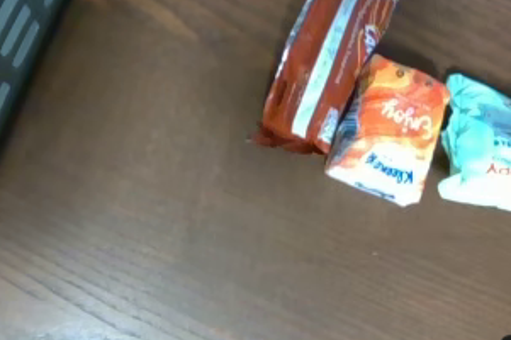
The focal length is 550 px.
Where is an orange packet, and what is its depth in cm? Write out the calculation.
Position in the image: (391, 126)
Endpoints: (368, 191), (413, 70)
Apparent size = √((413 − 368)² + (191 − 70)²) = 129 px
Real size ≈ 7.3 cm
Depth = focal length × real size / apparent size = 550 × 7.3 / 129 = 31.1 cm
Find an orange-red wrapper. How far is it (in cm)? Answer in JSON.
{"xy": [342, 24], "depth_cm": 31.2}
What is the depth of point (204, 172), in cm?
33.6
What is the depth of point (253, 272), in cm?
33.1
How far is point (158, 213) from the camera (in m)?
0.333
